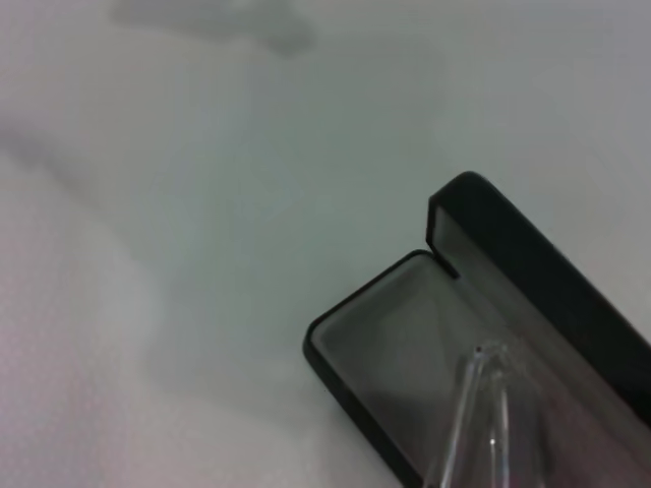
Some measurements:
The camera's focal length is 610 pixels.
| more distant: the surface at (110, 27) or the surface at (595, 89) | The surface at (595, 89). |
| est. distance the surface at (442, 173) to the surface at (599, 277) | 8.4 centimetres. |
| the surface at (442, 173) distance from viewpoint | 27.8 centimetres. |
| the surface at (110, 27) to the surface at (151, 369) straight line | 15.5 centimetres. |
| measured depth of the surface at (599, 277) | 27.8 centimetres. |
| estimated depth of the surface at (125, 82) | 25.8 centimetres. |
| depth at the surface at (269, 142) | 26.1 centimetres. |
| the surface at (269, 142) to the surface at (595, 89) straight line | 19.0 centimetres. |
